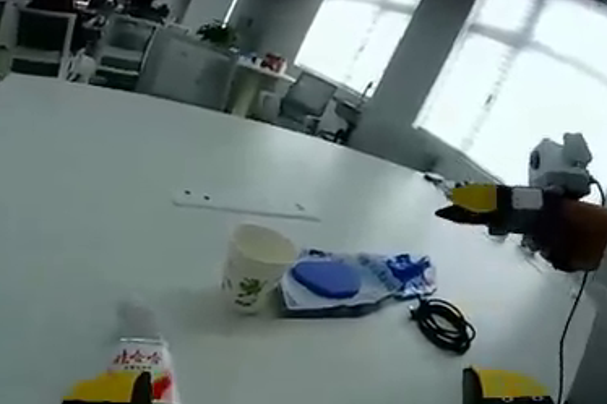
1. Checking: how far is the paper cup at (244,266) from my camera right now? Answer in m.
0.331 m, roughly.
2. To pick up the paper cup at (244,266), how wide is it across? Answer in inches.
Around 2.4 in, I'd say.
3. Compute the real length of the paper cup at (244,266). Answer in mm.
Roughly 93 mm.
